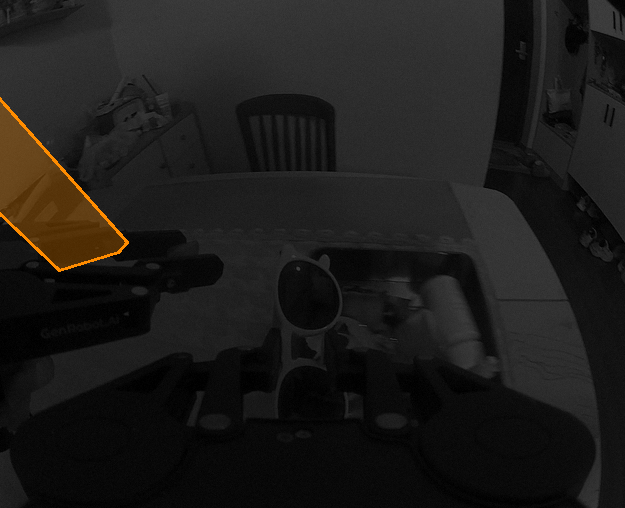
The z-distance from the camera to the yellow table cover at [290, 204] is 19.1 inches.
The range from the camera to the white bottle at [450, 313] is 9.8 inches.
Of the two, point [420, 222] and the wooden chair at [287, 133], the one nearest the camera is point [420, 222].
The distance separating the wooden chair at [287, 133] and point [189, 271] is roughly 43.1 inches.
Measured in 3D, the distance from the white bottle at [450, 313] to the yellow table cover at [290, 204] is 12.5 inches.
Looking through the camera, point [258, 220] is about 18.2 inches away.
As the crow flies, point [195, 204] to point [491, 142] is 46.3 inches.
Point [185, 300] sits 14.0 inches from the camera.
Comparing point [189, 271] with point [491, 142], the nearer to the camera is point [189, 271].
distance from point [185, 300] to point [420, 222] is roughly 13.8 inches
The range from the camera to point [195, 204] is 20.6 inches.
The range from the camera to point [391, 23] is 31.6 inches.
